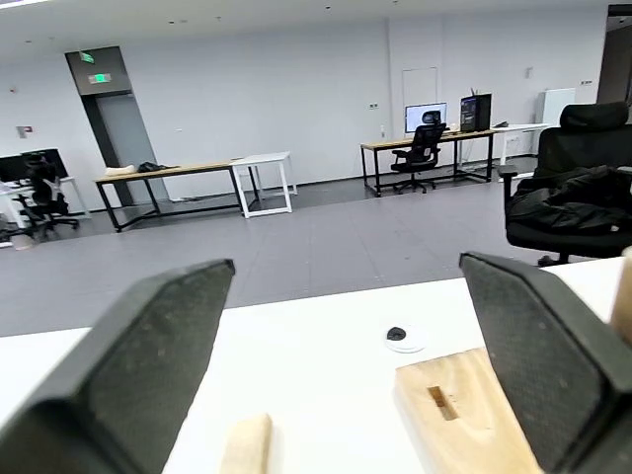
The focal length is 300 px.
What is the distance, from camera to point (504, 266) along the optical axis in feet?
0.246

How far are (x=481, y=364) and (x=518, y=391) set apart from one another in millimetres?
301

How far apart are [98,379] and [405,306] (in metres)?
0.470

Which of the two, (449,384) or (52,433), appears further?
(449,384)

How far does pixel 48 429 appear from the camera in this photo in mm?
43

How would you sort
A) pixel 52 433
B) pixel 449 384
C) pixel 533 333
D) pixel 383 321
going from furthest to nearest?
1. pixel 383 321
2. pixel 449 384
3. pixel 533 333
4. pixel 52 433

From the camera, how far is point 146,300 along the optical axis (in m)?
0.061

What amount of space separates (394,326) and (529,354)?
393 mm

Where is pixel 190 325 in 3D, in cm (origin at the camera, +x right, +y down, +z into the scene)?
(-3.4, 1.8, 7.3)

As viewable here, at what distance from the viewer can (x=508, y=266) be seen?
74 millimetres

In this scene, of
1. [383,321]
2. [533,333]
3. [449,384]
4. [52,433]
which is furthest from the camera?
[383,321]

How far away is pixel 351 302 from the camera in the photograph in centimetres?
50.7

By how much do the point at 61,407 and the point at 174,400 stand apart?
0.025 metres

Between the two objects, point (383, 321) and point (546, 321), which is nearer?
point (546, 321)

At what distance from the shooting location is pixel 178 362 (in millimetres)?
68

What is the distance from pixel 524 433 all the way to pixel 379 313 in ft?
1.349

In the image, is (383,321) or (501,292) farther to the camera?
(383,321)

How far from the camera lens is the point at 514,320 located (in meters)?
0.071

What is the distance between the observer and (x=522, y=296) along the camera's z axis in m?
0.067

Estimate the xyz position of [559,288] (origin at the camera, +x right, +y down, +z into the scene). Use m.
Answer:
(0.048, 0.008, 0.063)

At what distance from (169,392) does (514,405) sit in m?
0.081

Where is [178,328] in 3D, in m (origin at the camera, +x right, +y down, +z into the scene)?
(-0.035, 0.017, 0.068)

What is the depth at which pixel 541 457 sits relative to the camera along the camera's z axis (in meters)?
0.064
